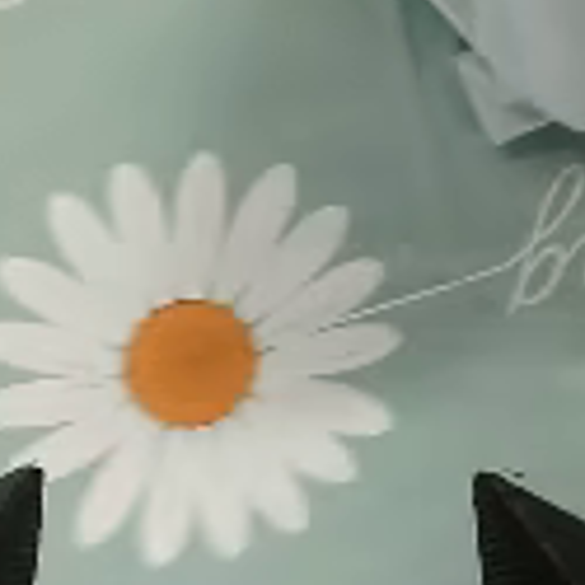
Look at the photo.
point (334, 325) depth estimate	32.3 centimeters
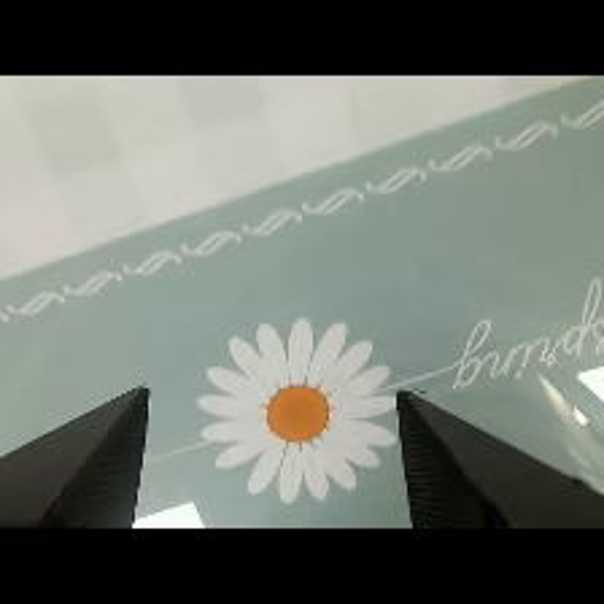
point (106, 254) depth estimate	35.1 centimeters
